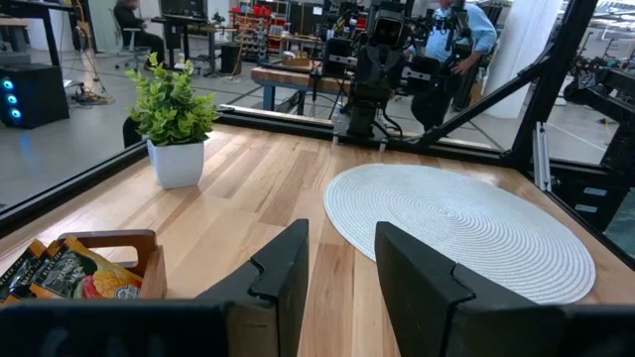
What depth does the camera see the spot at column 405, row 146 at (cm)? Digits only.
72.7
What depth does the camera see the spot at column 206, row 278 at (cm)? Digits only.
31.5
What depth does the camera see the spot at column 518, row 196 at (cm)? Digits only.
57.1
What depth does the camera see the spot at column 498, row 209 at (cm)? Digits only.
51.3
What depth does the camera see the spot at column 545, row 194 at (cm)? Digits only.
59.5
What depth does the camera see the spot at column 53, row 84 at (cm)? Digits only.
317.0
